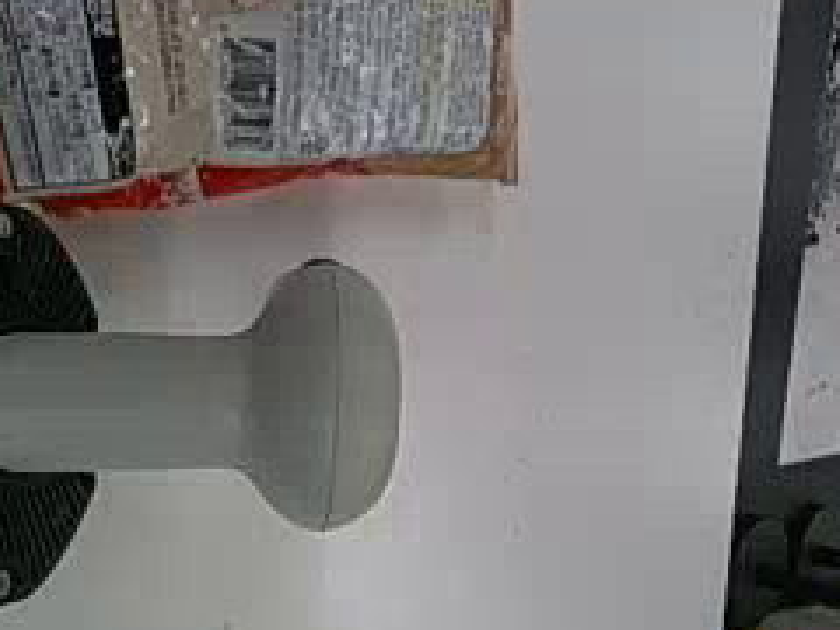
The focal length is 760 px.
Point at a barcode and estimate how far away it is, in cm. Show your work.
Location: (246, 50)
Edge pixels: (250, 40), (250, 148)
Apparent size = 148 − 40 = 108 px
Real size ≈ 3.0 cm
Depth = focal length × real size / apparent size = 760 × 3.0 / 108 = 21.1 cm
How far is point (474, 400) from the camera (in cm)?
35.5
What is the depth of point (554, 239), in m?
0.37
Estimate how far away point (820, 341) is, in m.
2.18
